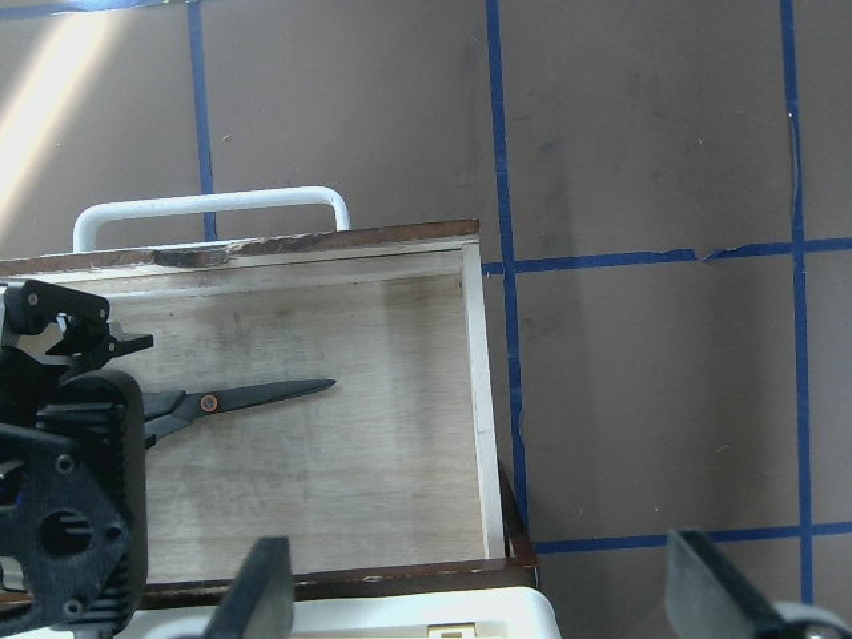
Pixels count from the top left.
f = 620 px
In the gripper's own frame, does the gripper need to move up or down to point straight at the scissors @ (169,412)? Down
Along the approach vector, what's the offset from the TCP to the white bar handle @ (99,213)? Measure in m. 0.214 metres
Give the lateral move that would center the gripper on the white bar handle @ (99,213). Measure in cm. Left by 20.9 centimetres
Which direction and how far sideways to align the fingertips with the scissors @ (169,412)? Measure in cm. Left by 17.6 centimetres
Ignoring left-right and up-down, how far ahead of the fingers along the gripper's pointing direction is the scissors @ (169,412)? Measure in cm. 22.4 centimetres
